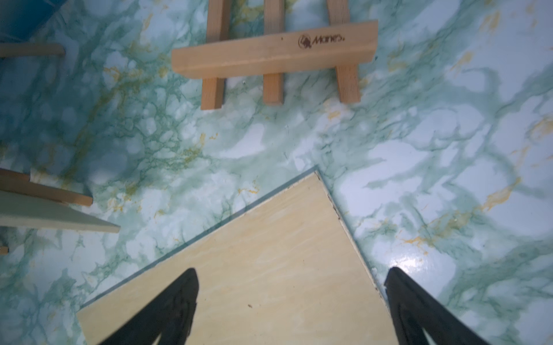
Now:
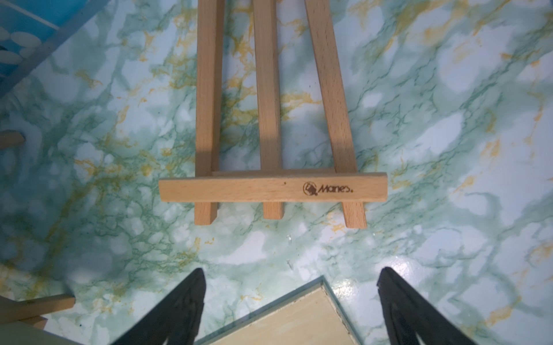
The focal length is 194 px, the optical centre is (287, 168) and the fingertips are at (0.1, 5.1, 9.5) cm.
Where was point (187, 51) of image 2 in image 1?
out of view
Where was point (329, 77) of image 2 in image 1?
out of view
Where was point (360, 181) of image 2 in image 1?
[352, 27]
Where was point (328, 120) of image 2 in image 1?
out of view
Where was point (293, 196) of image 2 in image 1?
[289, 51]
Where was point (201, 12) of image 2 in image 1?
out of view
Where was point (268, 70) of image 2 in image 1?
out of view
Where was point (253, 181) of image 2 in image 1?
[254, 40]
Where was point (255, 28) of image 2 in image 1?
out of view
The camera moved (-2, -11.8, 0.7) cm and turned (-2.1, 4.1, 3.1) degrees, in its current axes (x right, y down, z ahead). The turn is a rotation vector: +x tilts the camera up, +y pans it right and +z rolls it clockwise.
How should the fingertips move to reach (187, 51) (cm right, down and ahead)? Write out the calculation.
In image 1: out of view, so can't triangulate
Depth by eye ≈ 20.6 cm
Right of the camera ≈ -10.7 cm
Down from the camera ≈ -11.7 cm
From the fingertips = (right, down, depth) − fingertips = (-10.7, -11.7, 20.6) − (0.1, 5.1, 9.5) = (-10.8, -16.8, 11.1) cm
Between the fingers? no
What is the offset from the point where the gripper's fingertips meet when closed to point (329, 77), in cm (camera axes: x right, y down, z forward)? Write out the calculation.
In image 1: out of view, so can't triangulate
Depth by eye ≈ 16.0 cm
Right of the camera ≈ 3.4 cm
Down from the camera ≈ -7.0 cm
From the fingertips = (right, down, depth) − fingertips = (3.4, -7.0, 16.0) − (0.1, 5.1, 9.5) = (3.3, -12.1, 6.5) cm
Between the fingers? no
